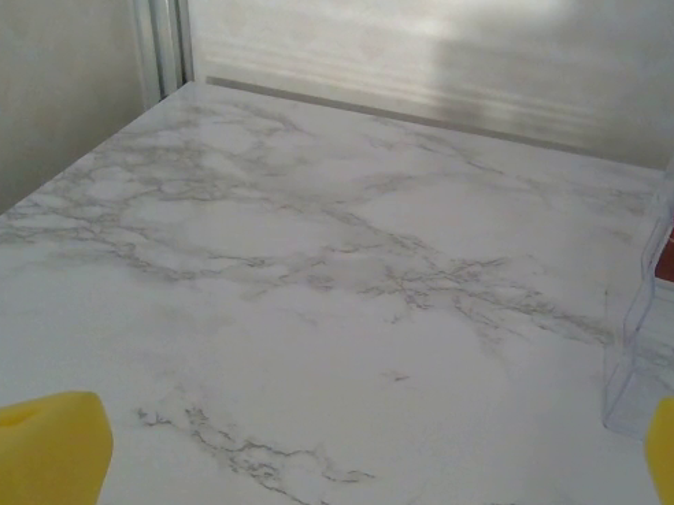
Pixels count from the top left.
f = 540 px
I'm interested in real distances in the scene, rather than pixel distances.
Based on this photo, what's the distance between point 84,303 and point 158,92? Answer: Approximately 285 mm
Based on this photo, what's the distance between point 474,15 and point 578,32? Answer: Approximately 82 mm
Based on this photo, what's the distance between point 460,471 and point 54,257? Answer: Approximately 230 mm
